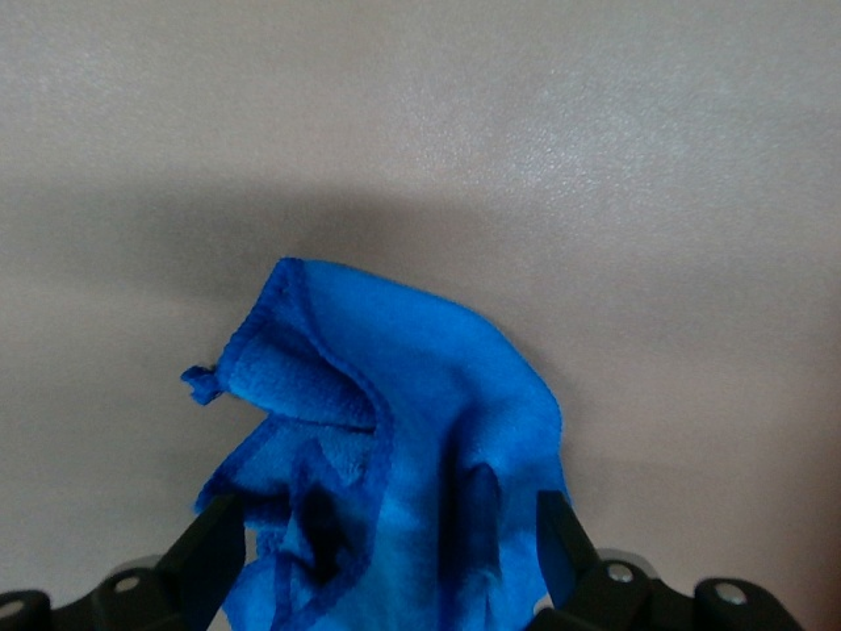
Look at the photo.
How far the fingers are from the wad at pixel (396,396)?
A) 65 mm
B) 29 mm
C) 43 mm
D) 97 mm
C)

